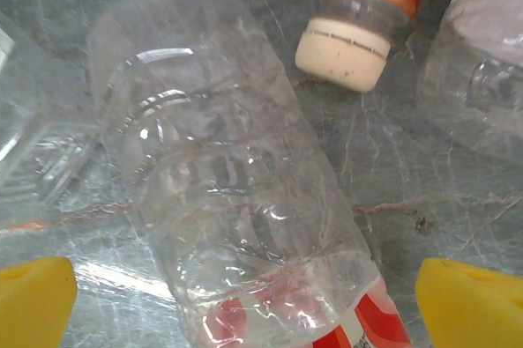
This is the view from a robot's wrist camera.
Sliding the red-labelled bottle near (x=479, y=68) straight sideways out of the frame, which way is the shorter trip, left or right? Answer: right
Cropping away the upper part of the picture bit by bit, which of the red-labelled bottle near (x=479, y=68) or the brown-labelled bottle near (x=360, y=15) is the last to remain? Answer: the red-labelled bottle
If the red-labelled bottle near (x=479, y=68) is nudged a bit to the right in the camera view, does the horizontal gap between it and the brown-labelled bottle near (x=360, y=15) shrink? Answer: no
Suppose the image is mirrored top-to-bottom; is the red-labelled bottle near (x=479, y=68) then positioned higher in it than the brown-labelled bottle near (x=360, y=15)? Answer: yes
In which direction, left or right, would the brown-labelled bottle near (x=360, y=15) travel across the frame if it were brought toward the middle? Answer: left
